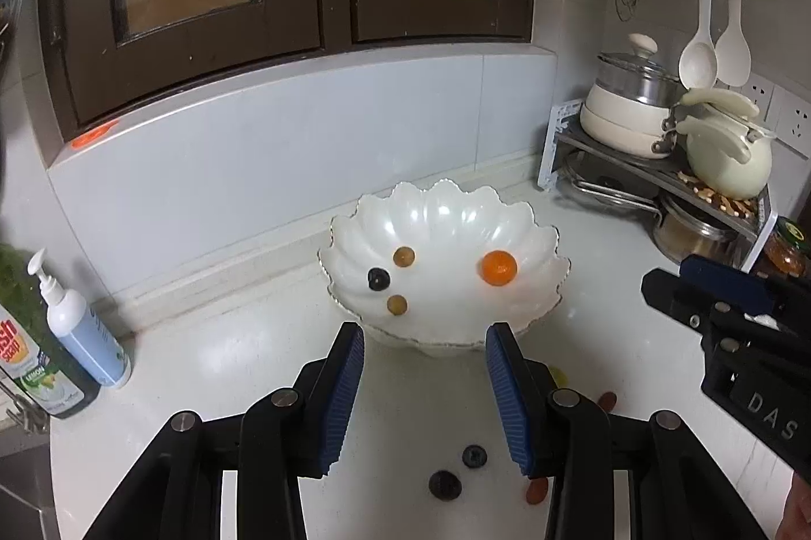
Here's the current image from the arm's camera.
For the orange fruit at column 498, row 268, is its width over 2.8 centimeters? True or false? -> True
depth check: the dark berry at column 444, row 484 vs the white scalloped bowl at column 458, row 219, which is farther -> white scalloped bowl
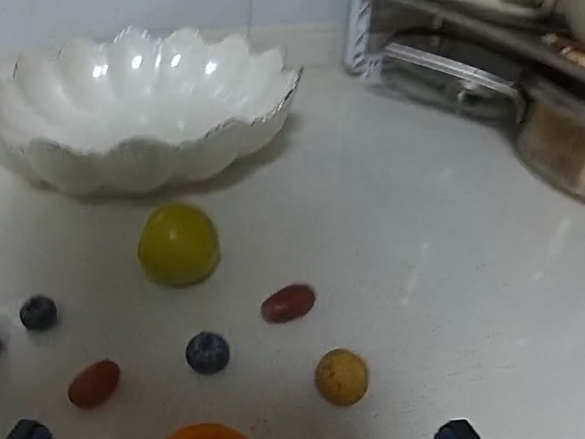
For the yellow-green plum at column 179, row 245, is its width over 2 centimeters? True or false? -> True
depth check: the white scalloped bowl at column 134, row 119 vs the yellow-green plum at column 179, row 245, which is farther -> white scalloped bowl
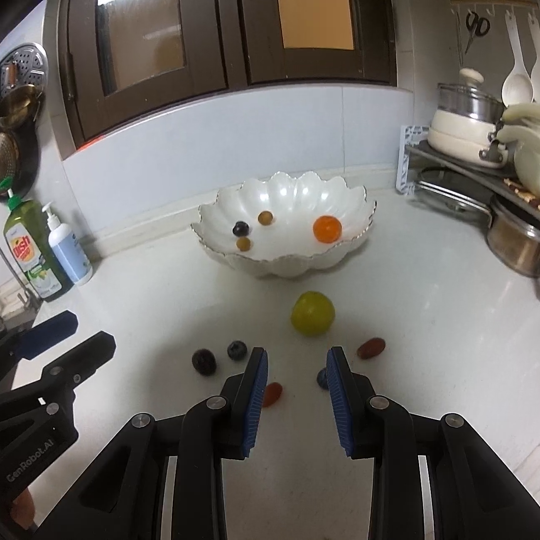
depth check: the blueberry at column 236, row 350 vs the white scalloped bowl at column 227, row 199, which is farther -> white scalloped bowl
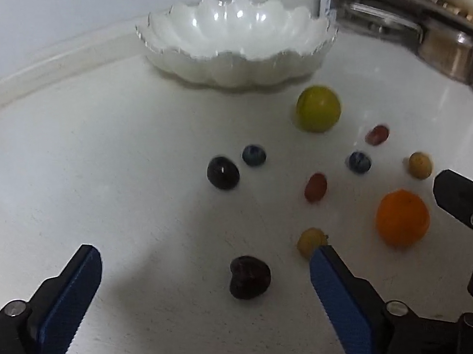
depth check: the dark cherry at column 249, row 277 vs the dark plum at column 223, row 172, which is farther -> dark plum
